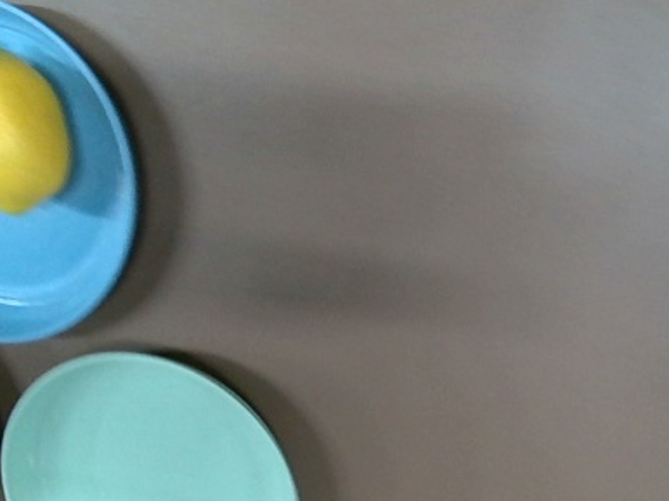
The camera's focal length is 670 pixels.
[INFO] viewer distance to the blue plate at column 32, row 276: 424 millimetres.
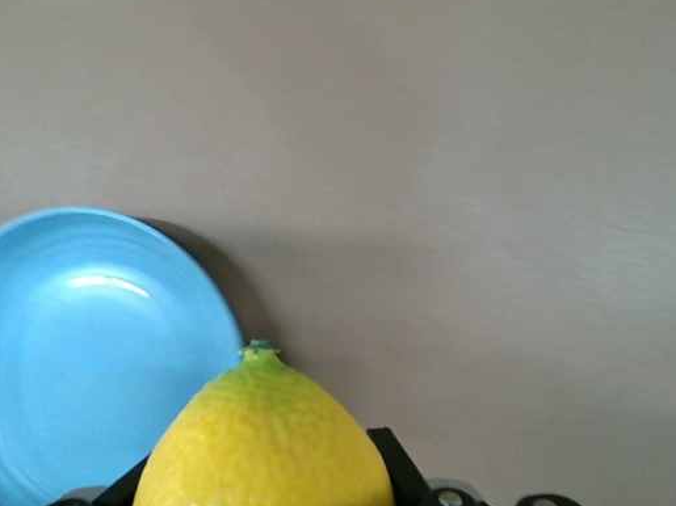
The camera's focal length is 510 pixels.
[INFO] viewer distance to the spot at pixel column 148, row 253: 267 millimetres.
